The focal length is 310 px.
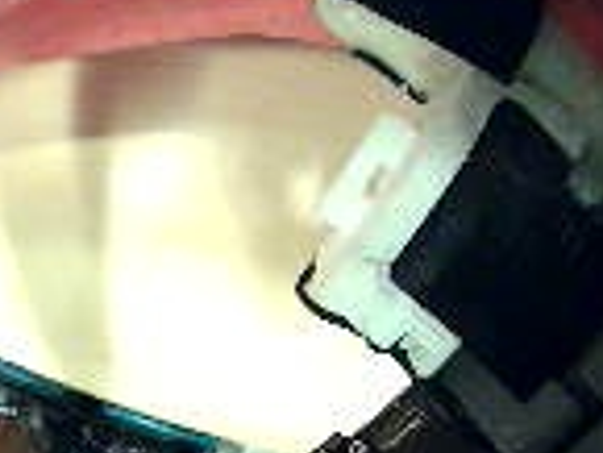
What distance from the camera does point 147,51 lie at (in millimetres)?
115

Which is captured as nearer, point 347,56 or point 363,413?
point 347,56

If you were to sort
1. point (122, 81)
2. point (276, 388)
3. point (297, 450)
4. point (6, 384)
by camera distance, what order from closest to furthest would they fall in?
point (122, 81) < point (276, 388) < point (297, 450) < point (6, 384)

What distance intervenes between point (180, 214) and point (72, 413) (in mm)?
316

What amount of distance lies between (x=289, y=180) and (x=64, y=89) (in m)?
0.113

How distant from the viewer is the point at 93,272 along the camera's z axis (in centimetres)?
14.7

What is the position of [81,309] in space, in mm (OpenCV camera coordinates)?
(-133, 47, 155)

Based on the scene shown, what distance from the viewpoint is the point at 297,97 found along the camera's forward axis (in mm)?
124

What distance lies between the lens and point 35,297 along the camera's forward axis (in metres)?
0.152

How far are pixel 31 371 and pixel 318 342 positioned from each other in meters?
0.333

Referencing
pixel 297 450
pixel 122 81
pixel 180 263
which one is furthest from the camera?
pixel 297 450

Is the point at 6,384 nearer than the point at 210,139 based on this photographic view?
No

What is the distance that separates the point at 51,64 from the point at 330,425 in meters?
0.260

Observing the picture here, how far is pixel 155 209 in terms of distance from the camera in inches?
5.38

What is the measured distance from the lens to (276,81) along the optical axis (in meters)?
0.122

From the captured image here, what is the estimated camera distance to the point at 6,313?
0.156m

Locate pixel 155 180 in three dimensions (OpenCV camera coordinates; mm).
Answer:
(-64, -23, 132)

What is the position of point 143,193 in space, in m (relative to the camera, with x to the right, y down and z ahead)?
(-0.071, -0.018, 0.134)

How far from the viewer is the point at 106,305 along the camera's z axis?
0.154 meters

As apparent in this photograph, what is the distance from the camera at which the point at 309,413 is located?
7.01 inches

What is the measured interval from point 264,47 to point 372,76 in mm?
42

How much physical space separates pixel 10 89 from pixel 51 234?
0.084 m

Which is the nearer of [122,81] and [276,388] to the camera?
[122,81]
